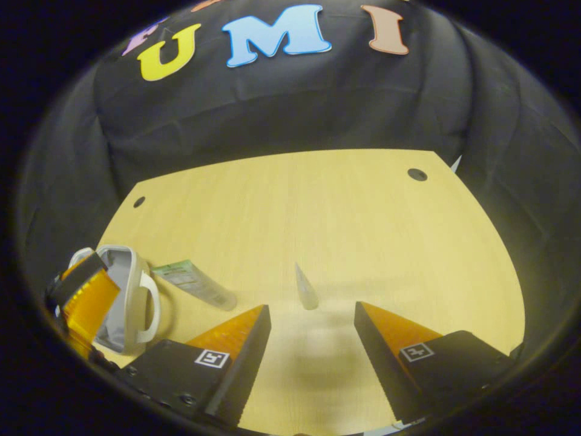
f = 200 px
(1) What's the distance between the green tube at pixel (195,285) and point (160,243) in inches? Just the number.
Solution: 10.7
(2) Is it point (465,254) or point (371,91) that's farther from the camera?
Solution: point (371,91)
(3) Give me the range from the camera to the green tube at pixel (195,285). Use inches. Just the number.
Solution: 7.4
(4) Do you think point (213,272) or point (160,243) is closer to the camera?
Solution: point (213,272)
